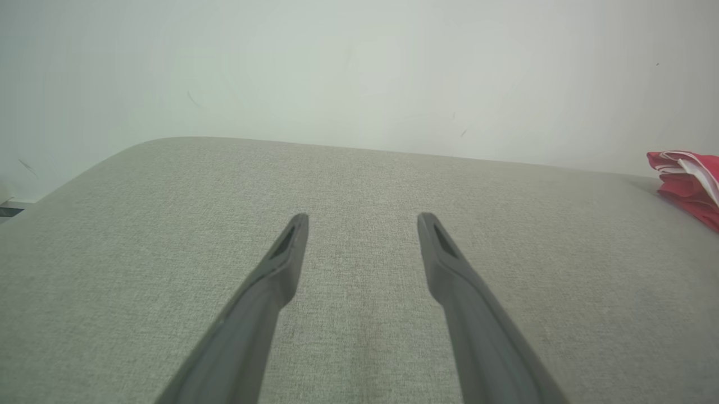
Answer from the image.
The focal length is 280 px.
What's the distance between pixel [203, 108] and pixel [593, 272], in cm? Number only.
70.3
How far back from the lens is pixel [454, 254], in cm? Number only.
8.4
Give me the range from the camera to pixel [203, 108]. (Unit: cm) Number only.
57.0
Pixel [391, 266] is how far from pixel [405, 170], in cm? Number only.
19.1
